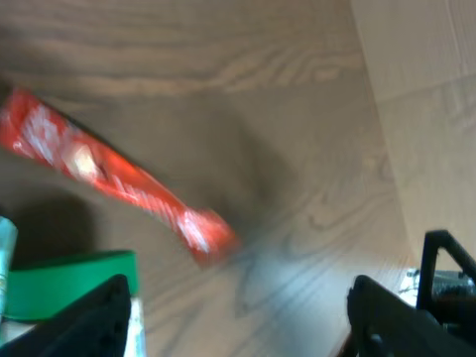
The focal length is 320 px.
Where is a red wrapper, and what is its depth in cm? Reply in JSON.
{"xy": [35, 133], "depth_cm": 20.2}
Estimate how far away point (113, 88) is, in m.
0.247
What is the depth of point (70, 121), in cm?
22.0
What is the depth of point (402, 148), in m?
0.727
